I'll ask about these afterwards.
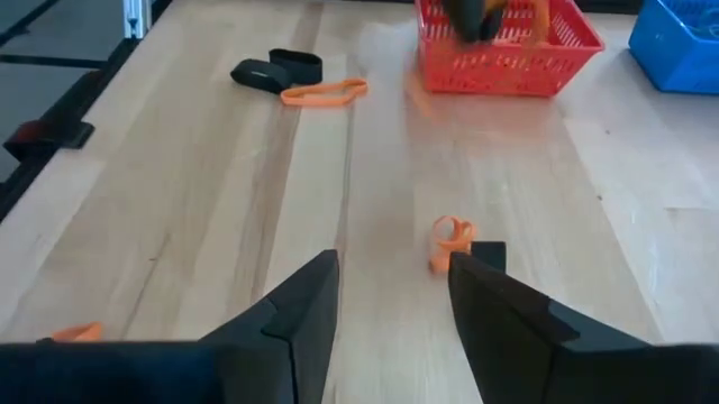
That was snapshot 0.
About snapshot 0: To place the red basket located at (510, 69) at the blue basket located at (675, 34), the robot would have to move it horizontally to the right in the image.
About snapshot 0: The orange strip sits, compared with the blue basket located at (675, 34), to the left in the photo.
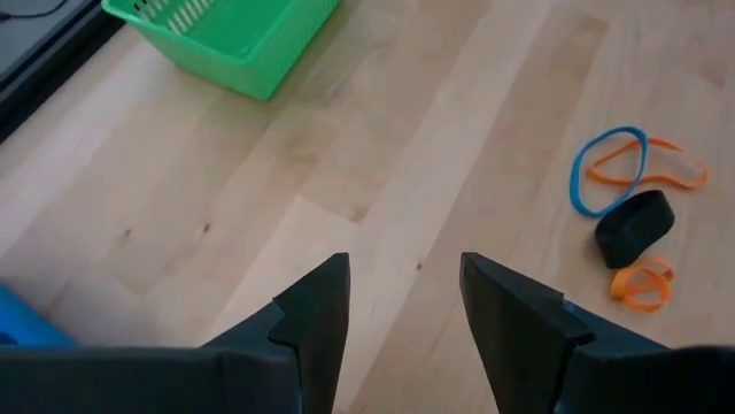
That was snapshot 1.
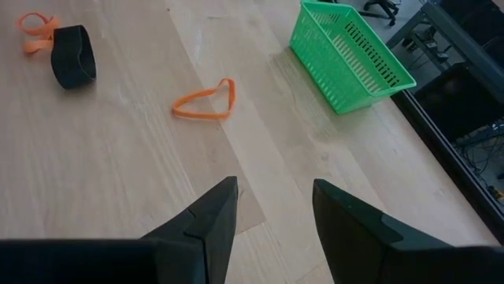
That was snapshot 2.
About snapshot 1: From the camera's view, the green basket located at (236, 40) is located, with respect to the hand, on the left.
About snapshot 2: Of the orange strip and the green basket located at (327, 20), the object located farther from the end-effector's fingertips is the green basket.
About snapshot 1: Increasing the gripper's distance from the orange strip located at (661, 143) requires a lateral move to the left.
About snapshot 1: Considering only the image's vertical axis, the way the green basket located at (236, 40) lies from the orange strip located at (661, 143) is up.
